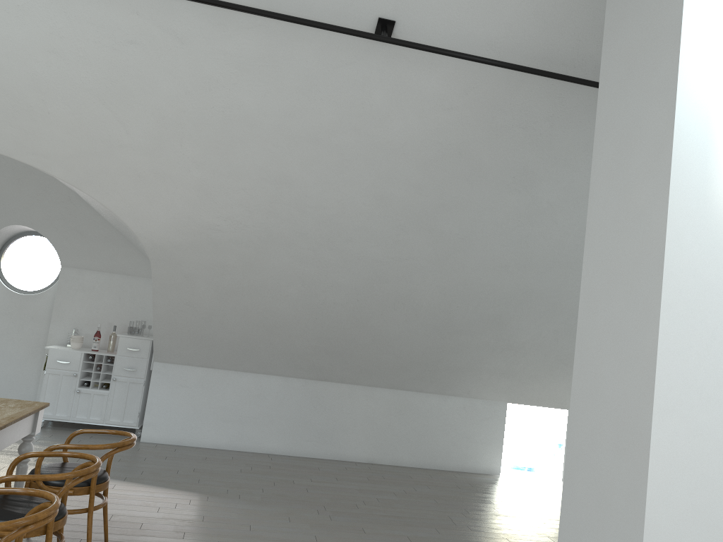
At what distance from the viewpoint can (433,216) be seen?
5525 millimetres

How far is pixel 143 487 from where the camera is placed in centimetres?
543

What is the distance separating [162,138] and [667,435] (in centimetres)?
397

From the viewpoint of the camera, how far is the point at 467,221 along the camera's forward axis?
18.3 feet

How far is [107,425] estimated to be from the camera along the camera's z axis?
726 cm

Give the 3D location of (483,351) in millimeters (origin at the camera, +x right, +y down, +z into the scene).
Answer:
(1384, 1124, 7112)

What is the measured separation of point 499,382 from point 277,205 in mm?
3835

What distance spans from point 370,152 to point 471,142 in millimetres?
806

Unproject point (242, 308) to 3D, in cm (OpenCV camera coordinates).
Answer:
(-123, 58, 649)

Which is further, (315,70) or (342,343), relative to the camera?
(342,343)

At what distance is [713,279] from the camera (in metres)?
2.90

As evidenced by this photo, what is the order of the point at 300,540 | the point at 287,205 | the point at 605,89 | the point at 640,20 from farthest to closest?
1. the point at 287,205
2. the point at 300,540
3. the point at 605,89
4. the point at 640,20

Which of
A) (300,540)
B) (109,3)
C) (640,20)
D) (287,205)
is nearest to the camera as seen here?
(640,20)

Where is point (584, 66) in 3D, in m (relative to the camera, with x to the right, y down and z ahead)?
(1.58, -1.32, 4.44)

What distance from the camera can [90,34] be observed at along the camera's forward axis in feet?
13.9

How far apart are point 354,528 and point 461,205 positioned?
9.27ft

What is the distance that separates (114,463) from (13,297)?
9.79 feet

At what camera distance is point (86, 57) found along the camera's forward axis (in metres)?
4.36

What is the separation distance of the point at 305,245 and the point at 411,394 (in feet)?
9.56

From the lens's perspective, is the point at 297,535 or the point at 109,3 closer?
the point at 109,3

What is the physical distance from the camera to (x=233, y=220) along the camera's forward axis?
5.55 meters

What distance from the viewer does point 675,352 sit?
282 centimetres

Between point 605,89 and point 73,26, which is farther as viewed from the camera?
point 73,26
